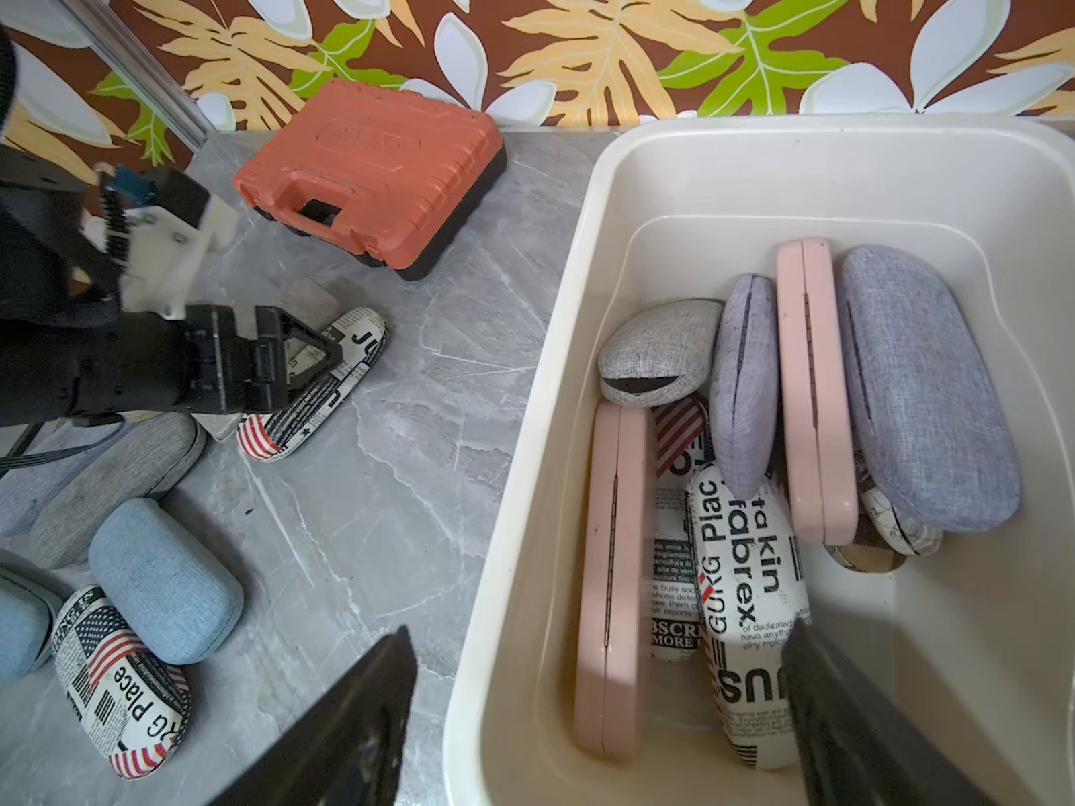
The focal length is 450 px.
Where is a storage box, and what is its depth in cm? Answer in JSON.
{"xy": [1047, 642], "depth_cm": 17.4}
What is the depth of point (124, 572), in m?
0.356
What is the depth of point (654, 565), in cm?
28.1
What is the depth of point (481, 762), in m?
0.150
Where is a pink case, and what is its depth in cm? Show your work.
Position in the image: (818, 429)
Edge pixels: (800, 240), (827, 543)
Apparent size = √((827 − 800)² + (543 − 240)²) = 304 px
Physical size ≈ 16.2 cm
Distance = focal length × physical size / apparent size = 450 × 16.2 / 304 = 24.0 cm
